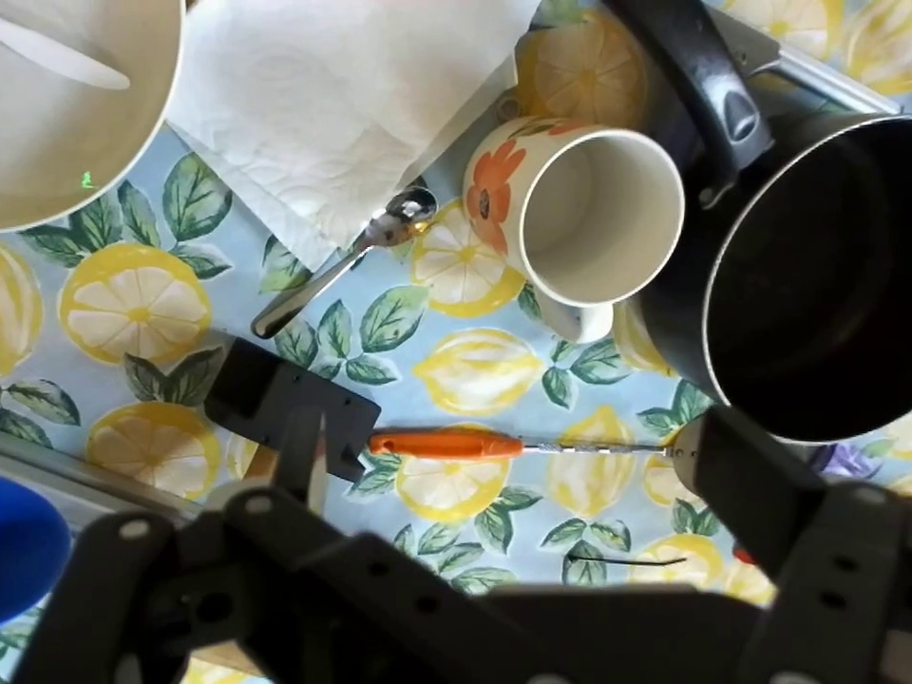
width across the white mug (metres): 0.084
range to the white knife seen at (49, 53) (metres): 0.334
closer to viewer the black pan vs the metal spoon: metal spoon
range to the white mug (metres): 0.402
